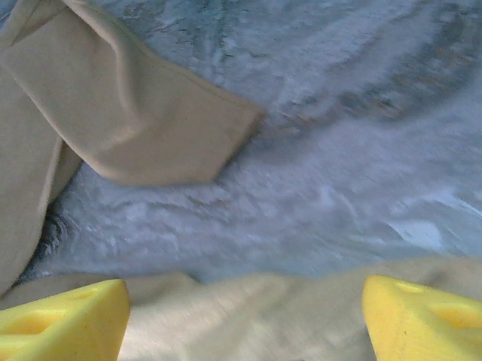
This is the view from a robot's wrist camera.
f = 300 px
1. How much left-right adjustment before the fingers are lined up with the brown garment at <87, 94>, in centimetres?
Left 15.7 cm
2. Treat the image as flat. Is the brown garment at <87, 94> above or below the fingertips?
Above
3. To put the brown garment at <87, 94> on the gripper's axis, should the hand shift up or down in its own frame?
Up
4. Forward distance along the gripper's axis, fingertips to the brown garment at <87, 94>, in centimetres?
Roughly 23.7 cm
